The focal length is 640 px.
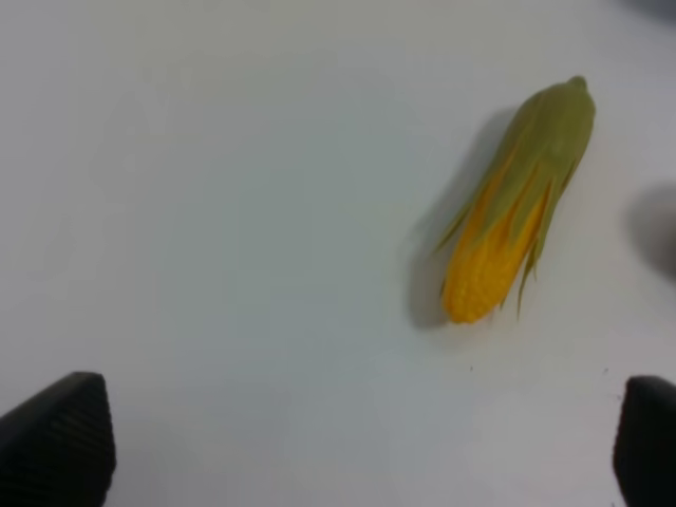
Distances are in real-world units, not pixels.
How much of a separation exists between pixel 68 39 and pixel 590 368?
1.117ft

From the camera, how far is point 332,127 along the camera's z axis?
36.5cm

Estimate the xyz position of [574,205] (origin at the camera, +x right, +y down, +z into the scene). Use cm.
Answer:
(13.7, -2.5, 37.3)

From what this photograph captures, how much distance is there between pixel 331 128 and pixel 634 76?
0.631ft

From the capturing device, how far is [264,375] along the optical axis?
0.321 metres

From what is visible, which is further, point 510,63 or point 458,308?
point 510,63

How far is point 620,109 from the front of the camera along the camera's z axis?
1.280 ft

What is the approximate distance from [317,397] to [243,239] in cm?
9.1

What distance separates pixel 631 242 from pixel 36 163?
1.077 ft

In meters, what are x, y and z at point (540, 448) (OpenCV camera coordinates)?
(0.102, 0.100, 0.326)

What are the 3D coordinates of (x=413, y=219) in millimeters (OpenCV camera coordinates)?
(42, -16, 351)

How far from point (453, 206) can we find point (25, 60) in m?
0.250

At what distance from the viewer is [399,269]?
34.3cm

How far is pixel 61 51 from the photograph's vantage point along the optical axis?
1.193 ft

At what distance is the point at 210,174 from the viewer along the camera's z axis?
350 millimetres

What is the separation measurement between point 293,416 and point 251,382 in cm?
2.6

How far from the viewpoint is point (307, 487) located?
30.4cm

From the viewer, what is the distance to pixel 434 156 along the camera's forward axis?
14.27 inches

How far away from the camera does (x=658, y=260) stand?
0.366 metres
